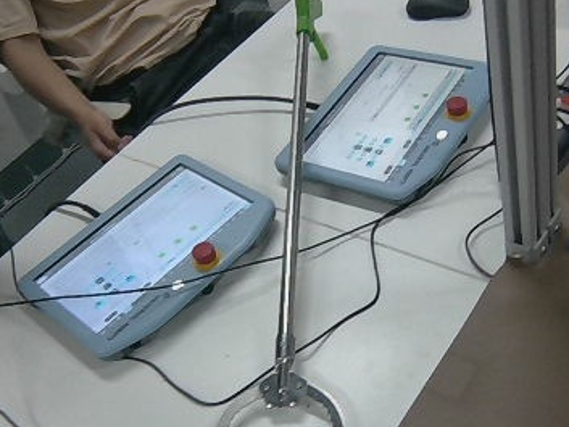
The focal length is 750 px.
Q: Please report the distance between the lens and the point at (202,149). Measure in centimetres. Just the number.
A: 118.4
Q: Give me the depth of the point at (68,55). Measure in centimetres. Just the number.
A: 179.2
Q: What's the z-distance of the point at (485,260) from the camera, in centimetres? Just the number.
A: 86.8
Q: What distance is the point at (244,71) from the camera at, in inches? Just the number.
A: 51.5
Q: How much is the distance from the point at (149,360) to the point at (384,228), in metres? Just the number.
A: 0.333
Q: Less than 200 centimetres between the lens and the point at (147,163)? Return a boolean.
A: True
